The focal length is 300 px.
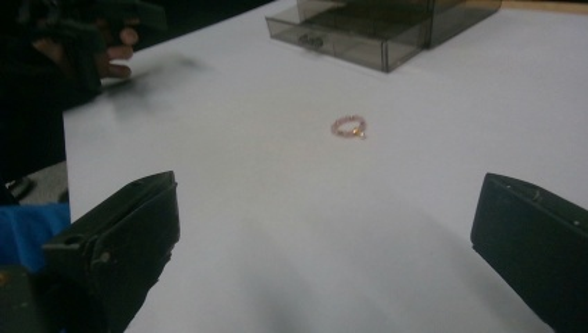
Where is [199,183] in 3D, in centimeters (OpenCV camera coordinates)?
(-7.1, 1.2, 22.6)

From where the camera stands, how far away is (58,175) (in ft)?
4.935

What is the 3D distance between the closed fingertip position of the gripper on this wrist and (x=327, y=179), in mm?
92

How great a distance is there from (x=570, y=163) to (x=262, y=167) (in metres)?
0.193

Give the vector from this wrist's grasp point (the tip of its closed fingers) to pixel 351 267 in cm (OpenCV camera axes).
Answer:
(2.1, 4.3, 4.1)

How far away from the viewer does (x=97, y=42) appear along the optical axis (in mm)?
284

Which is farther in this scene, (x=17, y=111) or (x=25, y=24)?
(x=17, y=111)

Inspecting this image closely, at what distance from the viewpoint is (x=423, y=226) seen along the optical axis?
16.2 cm

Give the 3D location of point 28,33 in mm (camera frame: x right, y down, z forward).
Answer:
(-255, -129, 289)

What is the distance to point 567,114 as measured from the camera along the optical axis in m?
0.206

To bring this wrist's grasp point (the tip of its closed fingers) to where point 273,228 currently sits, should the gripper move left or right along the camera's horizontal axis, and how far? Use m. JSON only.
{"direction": "left", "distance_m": 0.020}

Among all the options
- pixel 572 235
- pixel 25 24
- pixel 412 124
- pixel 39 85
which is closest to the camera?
pixel 572 235

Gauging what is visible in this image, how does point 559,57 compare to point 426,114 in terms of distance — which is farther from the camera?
point 559,57

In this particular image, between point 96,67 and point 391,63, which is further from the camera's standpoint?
point 96,67

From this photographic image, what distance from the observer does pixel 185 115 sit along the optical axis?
313mm

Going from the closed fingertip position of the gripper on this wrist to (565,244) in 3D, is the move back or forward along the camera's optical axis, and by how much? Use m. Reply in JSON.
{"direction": "back", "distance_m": 0.050}

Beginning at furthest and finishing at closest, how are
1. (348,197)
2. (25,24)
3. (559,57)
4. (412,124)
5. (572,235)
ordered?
(25,24) → (559,57) → (412,124) → (348,197) → (572,235)

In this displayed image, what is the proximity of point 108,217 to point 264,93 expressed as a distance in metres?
0.267

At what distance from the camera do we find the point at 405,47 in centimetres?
29.9

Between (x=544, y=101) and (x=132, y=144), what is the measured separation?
349 mm

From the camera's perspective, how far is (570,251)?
0.062 m

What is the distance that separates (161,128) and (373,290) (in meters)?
0.254

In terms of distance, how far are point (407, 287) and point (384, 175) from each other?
0.076 meters

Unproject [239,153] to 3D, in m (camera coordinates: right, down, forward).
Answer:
(-0.044, -0.011, 0.246)

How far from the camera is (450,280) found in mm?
139

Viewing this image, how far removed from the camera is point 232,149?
0.252m

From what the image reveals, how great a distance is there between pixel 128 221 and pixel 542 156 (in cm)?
22.3
